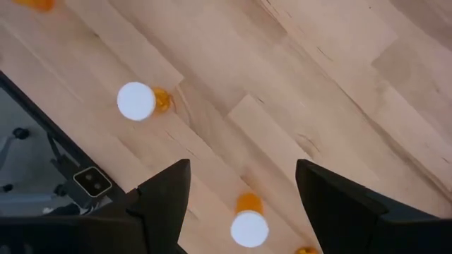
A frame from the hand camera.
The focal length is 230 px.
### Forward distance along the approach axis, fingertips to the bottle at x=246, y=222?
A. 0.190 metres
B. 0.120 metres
B.

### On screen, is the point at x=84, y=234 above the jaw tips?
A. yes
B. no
B.

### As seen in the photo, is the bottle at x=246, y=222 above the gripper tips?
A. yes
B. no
B.

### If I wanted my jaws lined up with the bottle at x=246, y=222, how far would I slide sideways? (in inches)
Right 0.6 inches

